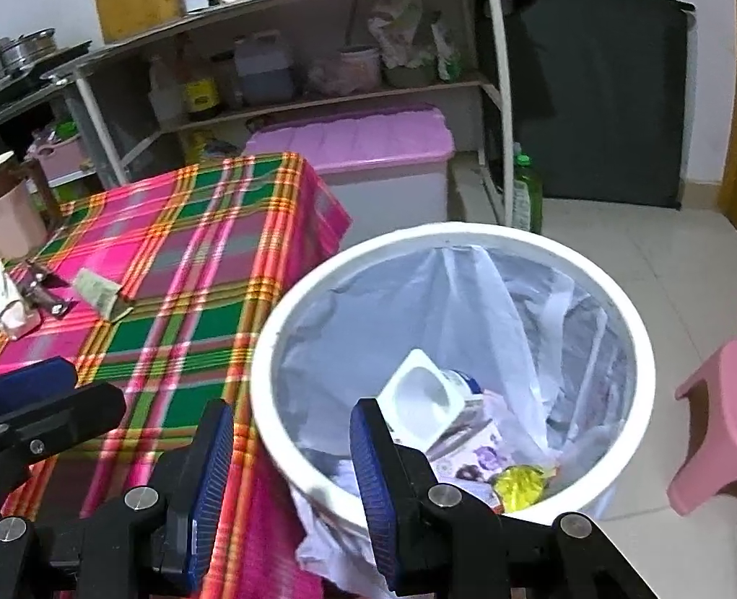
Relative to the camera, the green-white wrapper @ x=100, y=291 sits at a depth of 327 millimeters.
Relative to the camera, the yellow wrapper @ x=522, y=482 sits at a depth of 256 millimeters.
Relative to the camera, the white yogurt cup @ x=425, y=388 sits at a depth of 324 millimeters.
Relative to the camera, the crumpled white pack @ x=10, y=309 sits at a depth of 310 millimeters.
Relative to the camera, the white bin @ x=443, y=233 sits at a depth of 342 millimeters.
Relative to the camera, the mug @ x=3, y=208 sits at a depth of 405 millimeters.
